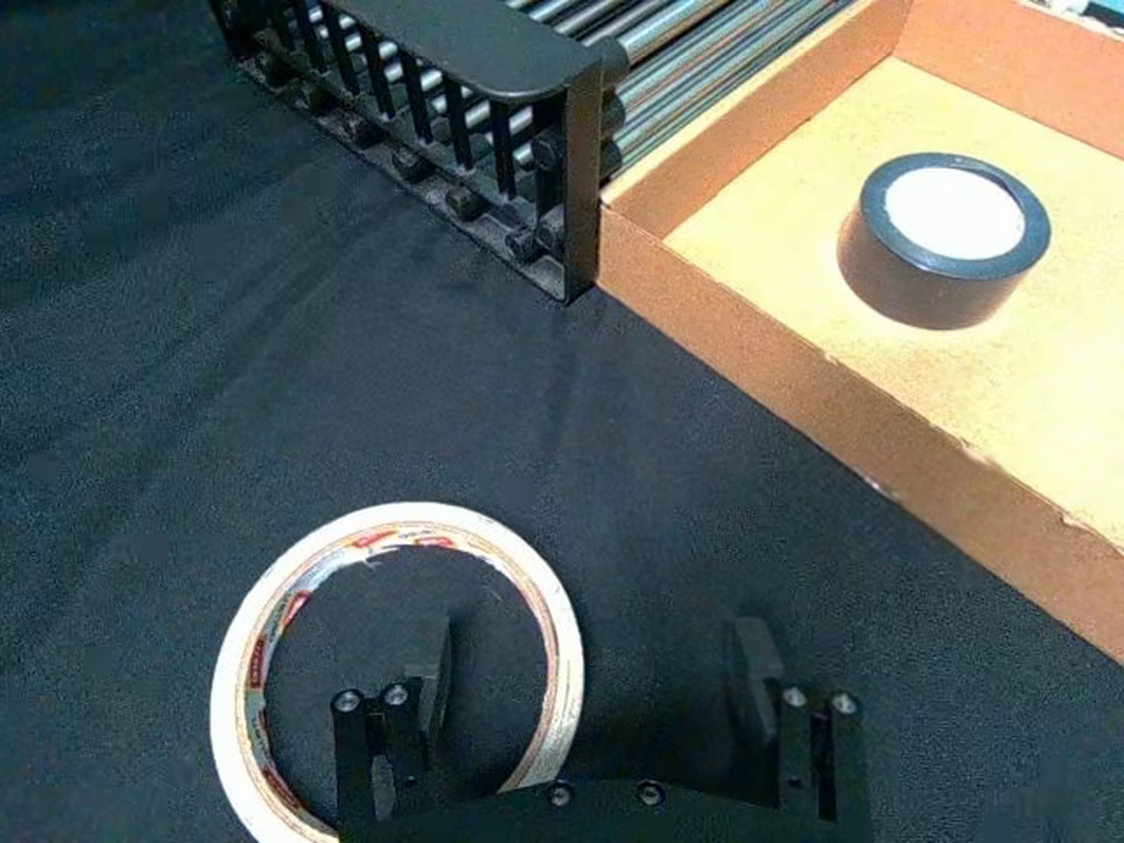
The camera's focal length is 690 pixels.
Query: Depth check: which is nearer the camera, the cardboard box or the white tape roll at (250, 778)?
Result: the white tape roll
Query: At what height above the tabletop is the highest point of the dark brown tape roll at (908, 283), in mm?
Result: about 28 mm
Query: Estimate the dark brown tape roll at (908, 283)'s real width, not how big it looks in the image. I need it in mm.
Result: about 55 mm
